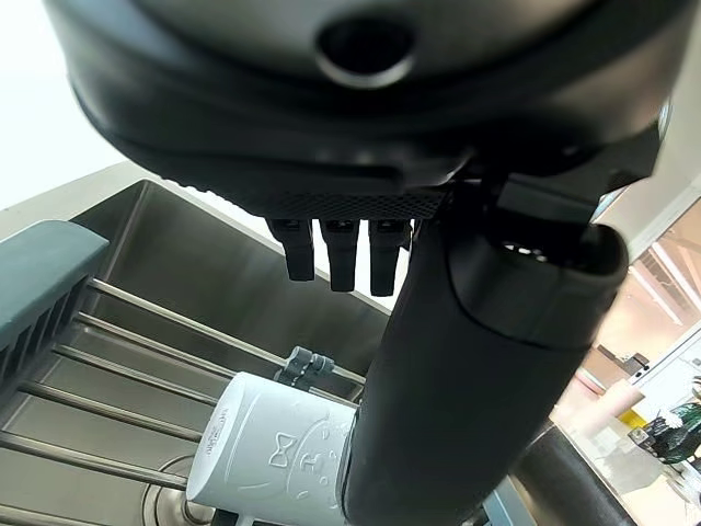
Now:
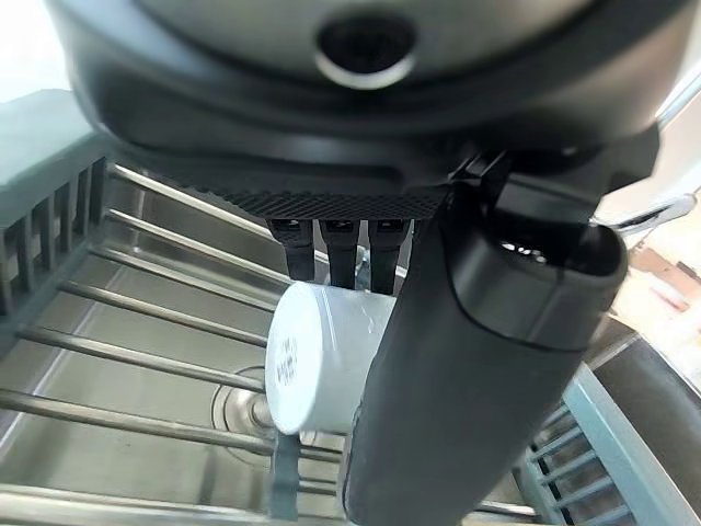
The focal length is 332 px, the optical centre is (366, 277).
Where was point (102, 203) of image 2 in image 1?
[74, 309]
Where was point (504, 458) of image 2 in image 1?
on the gripper
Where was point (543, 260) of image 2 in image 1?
on the gripper
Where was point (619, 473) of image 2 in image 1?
out of view
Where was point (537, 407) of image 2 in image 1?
on the gripper
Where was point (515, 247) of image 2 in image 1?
on the gripper
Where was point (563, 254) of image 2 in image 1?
on the gripper
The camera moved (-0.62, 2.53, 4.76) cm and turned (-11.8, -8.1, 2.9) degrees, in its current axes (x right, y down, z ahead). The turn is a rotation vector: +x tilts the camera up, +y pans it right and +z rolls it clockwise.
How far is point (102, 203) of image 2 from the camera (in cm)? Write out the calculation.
In image 1: (74, 309)
Lens distortion: small
Corrected for the turn = (74, 309) rotated by (11.8, 8.1, -2.9) degrees = (149, 253)
Parallax in y = 253 - 203 = 50 px
Pixels from centre = 253 - 277 = -24 px
Depth = (focal length * move down - pixels from centre * move ahead) / parallax = (332 * 2.53 - (-24) * 4.76) / 50 = (839.96 - (-114.24)) / 50 = 954.2 / 50 = 19.1 cm
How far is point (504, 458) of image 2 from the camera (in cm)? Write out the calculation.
In image 1: it moves with the camera, so can't triangulate
Estimated depth ≈ 8.0 cm
